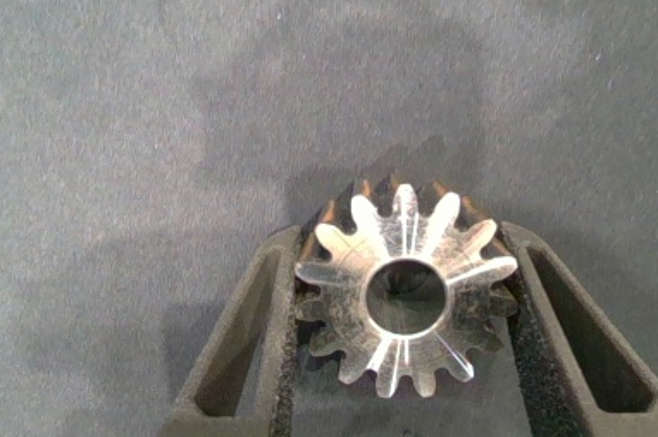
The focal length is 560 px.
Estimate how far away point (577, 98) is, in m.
0.113
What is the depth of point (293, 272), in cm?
10.5
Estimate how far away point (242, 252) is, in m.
0.126
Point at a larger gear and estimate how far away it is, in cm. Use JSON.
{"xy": [409, 301], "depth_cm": 10.9}
